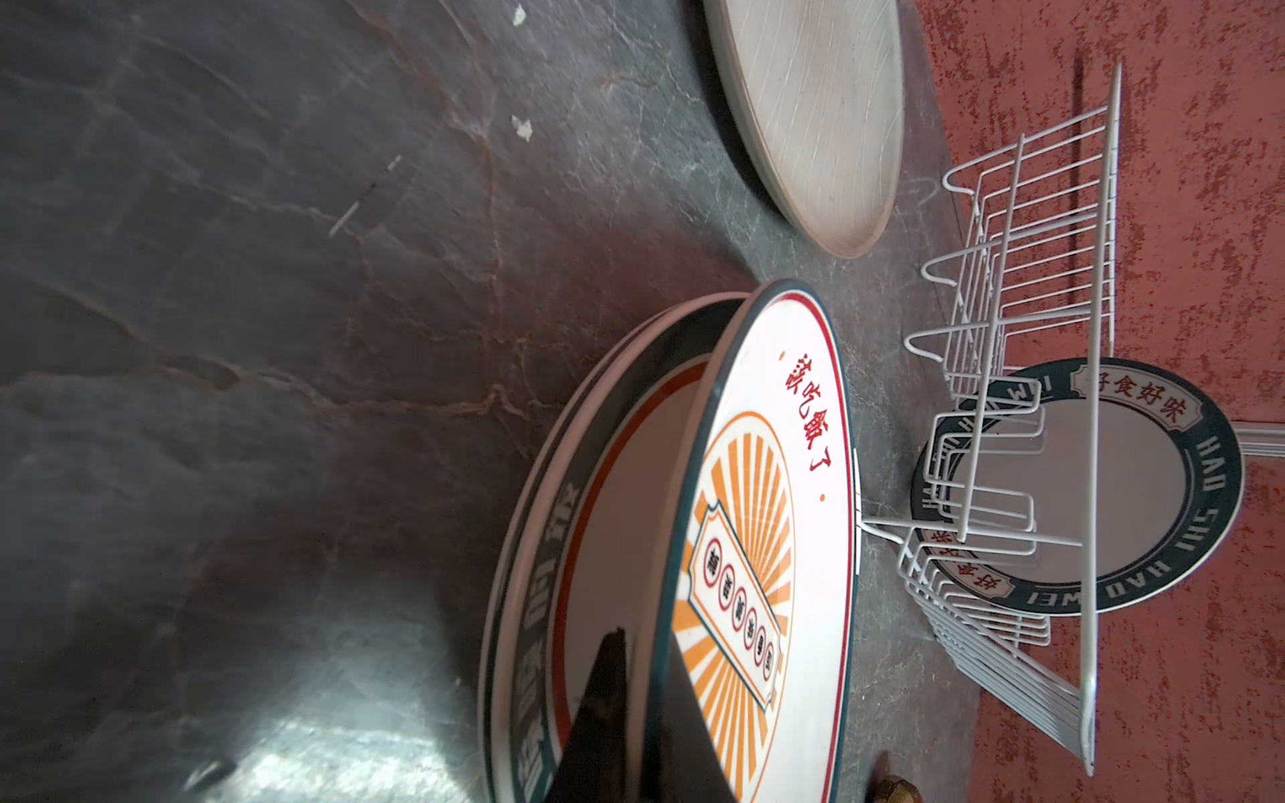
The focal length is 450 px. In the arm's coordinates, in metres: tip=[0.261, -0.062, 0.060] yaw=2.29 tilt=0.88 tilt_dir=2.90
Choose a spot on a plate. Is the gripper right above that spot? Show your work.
Plate: pixel (1171, 470)
Going straight down, the gripper lands at: (515, 583)
Error right in the picture ≈ 0.343 m
Error up in the picture ≈ 0.006 m
Picture right, in the arm's axes = (cos(yaw), sin(yaw)) = (cos(2.29), sin(2.29)) = (-0.659, 0.752)
Picture up, in the arm's axes = (-sin(yaw), cos(yaw)) = (-0.752, -0.659)
Move = error right × picture right + error up × picture up = 0.343 × (-0.659, 0.752) + 0.006 × (-0.752, -0.659) = (-0.231, 0.254) m
Goal = tip + move = (0.261, -0.062) + (-0.231, 0.254) = (0.030, 0.192) m
Length of the move = √((-0.231)² + 0.254²) = 0.343 m
Lined up (within 0.02 m)? 0.343 ≥ 0.02, so no
